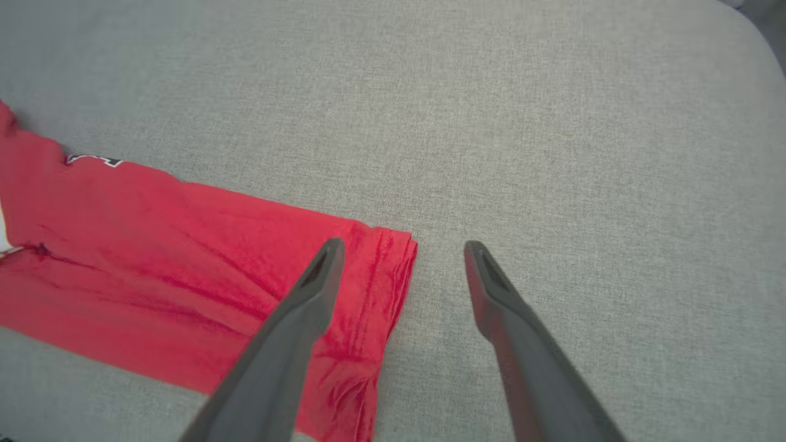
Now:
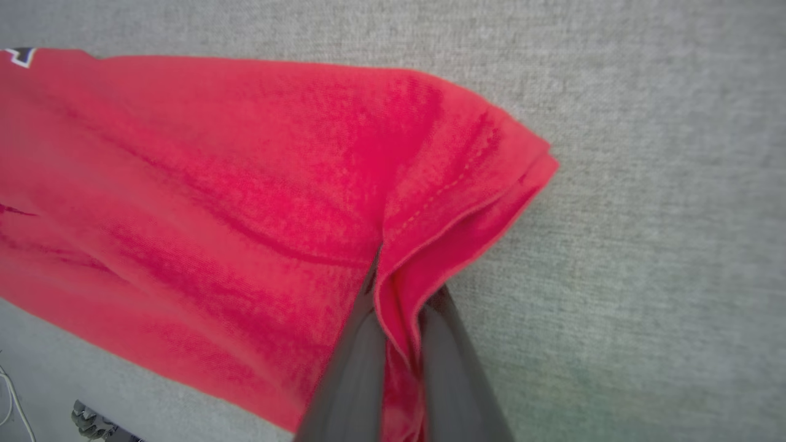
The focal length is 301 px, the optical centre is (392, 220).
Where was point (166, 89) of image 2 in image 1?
[221, 205]
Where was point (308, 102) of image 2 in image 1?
[304, 225]
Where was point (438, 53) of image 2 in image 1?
[368, 213]
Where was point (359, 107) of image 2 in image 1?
[329, 231]
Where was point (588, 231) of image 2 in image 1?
[426, 296]
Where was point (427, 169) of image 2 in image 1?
[357, 263]
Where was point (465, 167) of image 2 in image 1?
[375, 263]
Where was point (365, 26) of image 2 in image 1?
[337, 196]
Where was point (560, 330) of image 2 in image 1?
[414, 345]
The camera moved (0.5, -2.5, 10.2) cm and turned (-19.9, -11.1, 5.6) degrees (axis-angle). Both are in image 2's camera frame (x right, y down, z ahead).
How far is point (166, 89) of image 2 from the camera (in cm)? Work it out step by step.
In image 1: (221, 205)
Lens distortion: small
Corrected for the turn = (221, 205) rotated by (19.9, 11.1, -5.6) degrees = (277, 114)
Shift in x = 277 − 166 = 111 px
Pixels from centre = 277 − 392 = -115 px
Depth = (focal length × move right − pixels from centre × move ahead) / shift = (301 × 0.5 − (-115) × 10.2) / 111 = (150.5 − (-1173)) / 111 = 1323.5 / 111 = 11.9 cm
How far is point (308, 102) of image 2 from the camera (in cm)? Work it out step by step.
In image 1: (304, 225)
Lens distortion: small
Corrected for the turn = (304, 225) rotated by (19.9, 11.1, -5.6) degrees = (358, 124)
Shift in x = 358 − 308 = 50 px
Pixels from centre = 358 − 392 = -34 px
Depth = (focal length × move right − pixels from centre × move ahead) / shift = (301 × 0.5 − (-34) × 10.2) / 50 = (150.5 − (-346.8)) / 50 = 497.3 / 50 = 9.9 cm
